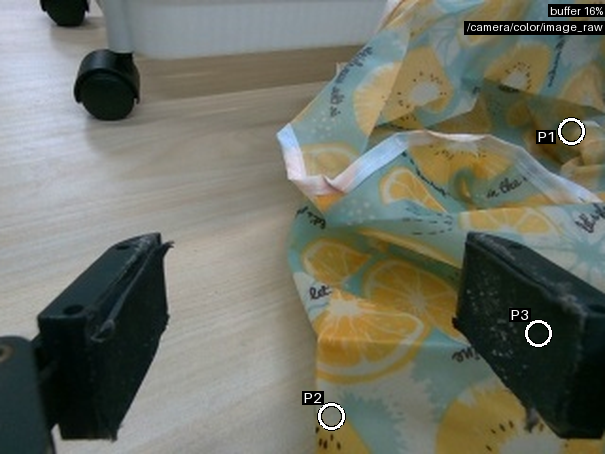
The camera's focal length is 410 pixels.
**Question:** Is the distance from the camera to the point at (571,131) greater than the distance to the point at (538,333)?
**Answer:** Yep.

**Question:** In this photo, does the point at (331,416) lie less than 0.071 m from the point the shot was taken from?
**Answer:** Nope.

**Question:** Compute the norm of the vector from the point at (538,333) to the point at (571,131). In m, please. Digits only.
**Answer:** 0.264

